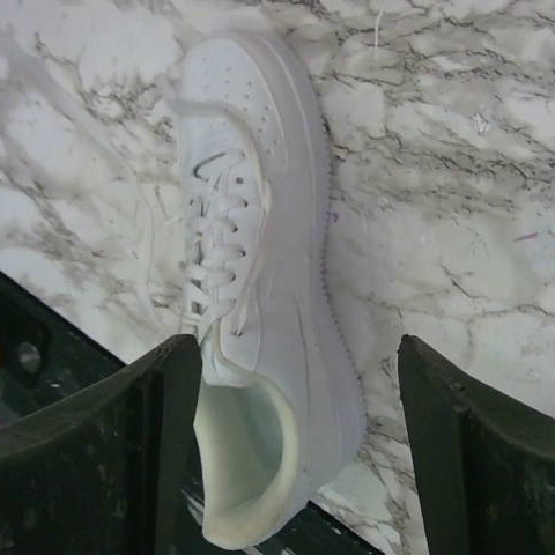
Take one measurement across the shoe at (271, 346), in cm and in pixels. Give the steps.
Actual size ≈ 25.9 cm
Edges: (240, 33), (289, 518)
Size in the image = √((289 - 240)² + (518 - 33)²) = 487 px
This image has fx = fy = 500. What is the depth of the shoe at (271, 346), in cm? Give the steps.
Distance = focal length · actual size / size in the image = 500 · 25.9 / 487 = 26.6 cm
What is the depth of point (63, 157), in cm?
41.9
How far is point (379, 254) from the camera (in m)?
0.307
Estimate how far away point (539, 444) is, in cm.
6.9
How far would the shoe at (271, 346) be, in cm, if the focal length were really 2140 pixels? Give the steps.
Distance = focal length · actual size / size in the image = 2140 · 25.9 / 487 = 113.8 cm
